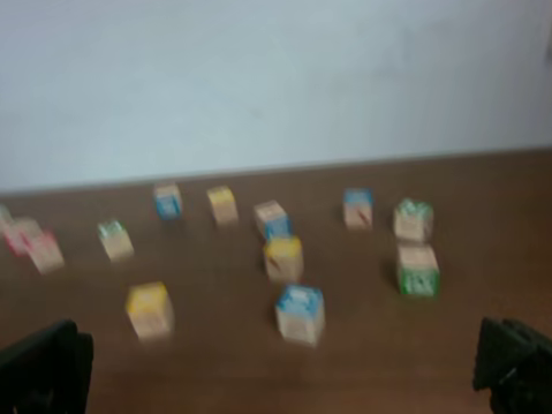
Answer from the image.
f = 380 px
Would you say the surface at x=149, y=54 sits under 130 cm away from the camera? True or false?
True.

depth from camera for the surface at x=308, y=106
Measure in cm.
That's 59.4 cm.

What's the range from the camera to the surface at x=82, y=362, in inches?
I'd estimate 3.3 in.

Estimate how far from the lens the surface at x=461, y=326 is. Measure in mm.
The depth is 311 mm.

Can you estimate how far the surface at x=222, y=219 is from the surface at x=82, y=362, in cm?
Straight line: 42.2 cm.

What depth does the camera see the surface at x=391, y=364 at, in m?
Roughly 0.286 m from the viewpoint.

